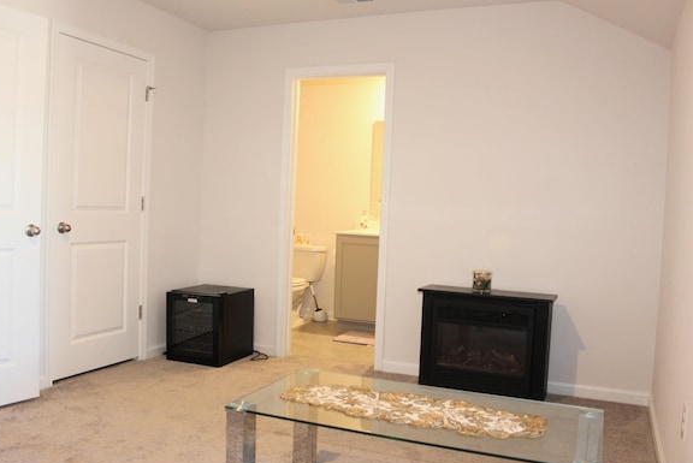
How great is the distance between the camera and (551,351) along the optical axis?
12.8 feet

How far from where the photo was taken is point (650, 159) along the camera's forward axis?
366 centimetres

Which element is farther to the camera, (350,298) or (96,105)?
(350,298)

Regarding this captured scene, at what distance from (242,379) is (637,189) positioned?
2.69 m

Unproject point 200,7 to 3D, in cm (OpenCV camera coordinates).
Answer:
(-100, -152, 427)

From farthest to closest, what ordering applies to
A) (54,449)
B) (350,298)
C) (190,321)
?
(350,298) > (190,321) > (54,449)

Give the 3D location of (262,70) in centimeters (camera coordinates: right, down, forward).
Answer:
(-62, -120, 466)

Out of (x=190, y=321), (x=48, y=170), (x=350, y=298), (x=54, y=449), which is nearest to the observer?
(x=54, y=449)

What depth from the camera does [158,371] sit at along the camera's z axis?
4105mm

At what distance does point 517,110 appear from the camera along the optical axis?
3.95 meters

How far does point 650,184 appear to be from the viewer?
3.66 meters

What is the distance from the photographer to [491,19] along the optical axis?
13.1ft

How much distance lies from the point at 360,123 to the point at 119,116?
8.29ft

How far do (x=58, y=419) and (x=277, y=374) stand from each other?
1.42 metres

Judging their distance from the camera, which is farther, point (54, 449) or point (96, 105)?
point (96, 105)

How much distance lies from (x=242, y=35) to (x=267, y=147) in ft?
2.88

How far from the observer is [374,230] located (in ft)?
19.3

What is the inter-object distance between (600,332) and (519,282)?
563 mm

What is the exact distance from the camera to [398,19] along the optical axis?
166 inches

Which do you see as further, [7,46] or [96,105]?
[96,105]

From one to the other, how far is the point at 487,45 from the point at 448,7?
36 cm

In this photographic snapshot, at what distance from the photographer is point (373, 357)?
4.73 meters

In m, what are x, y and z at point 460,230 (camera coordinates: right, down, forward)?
(0.75, -0.01, 4.09)
